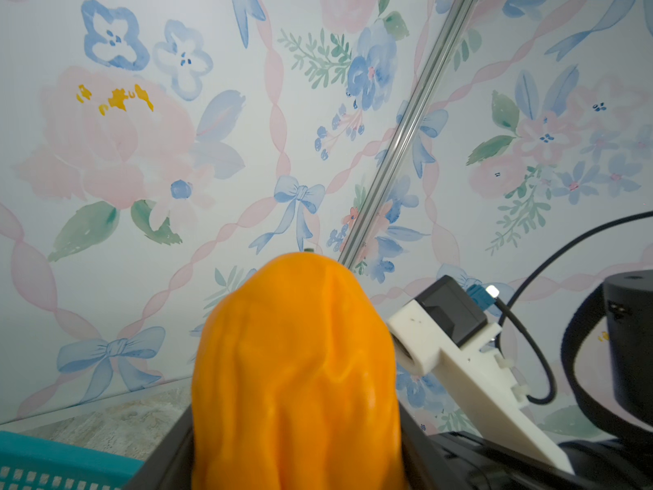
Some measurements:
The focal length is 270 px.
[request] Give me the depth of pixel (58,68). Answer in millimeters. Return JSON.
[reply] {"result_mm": 248}
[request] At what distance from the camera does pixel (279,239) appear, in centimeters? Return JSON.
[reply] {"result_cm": 57.0}
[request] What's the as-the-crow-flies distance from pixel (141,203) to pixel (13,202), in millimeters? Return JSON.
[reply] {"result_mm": 121}
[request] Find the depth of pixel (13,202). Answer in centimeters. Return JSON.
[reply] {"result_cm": 25.4}
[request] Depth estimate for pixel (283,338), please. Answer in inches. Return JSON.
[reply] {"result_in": 2.7}
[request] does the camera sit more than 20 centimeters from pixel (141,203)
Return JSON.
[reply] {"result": true}
